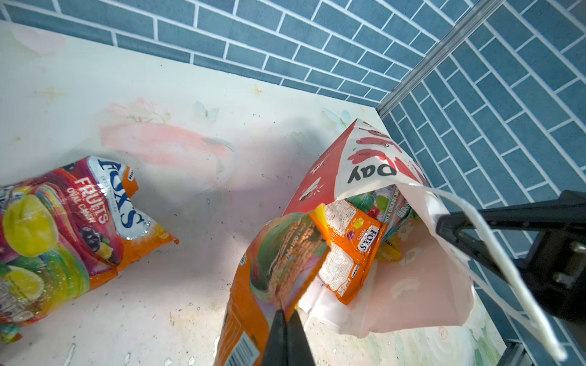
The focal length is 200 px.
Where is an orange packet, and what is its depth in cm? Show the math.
Pixel: (357, 231)
Endpoints: (327, 286), (359, 210)
Span in the image = √((359 - 327)² + (286 - 210)²) = 82 px
True span ≈ 12.3 cm
Depth = focal length × true span / span in the image = 200 × 12.3 / 82 = 30.0 cm
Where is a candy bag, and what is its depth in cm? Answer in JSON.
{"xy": [76, 231], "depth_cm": 19.1}
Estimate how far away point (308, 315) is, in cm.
30.0
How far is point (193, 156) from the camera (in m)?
0.324
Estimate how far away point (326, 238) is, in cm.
8.3
